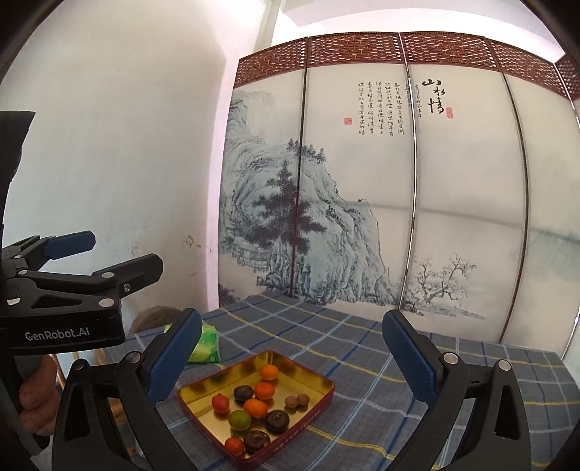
Say whether pixel (392, 179) sits closer to the lens than pixel (337, 211) does.
a. Yes
b. No
a
How far from the camera would you say pixel (139, 138) is?
a. 37.4 cm
b. 17.3 cm
c. 80.7 cm
d. 174.2 cm
c
Give the depth of pixel (325, 202) relative to the camera.
a. 47.6 cm
b. 91.9 cm
c. 342.1 cm
d. 177.3 cm
b
How far is pixel (400, 110) from me, looking through this camera?
a. 46.7 cm
b. 72.1 cm
b
Determine the distance from pixel (279, 163) to pixel (139, 138).
a. 16.8 cm
b. 71.8 cm
c. 148.3 cm
d. 34.8 cm
b
Say whether pixel (279, 163) is located less than 200 cm from the camera that shot this.
a. Yes
b. No
a
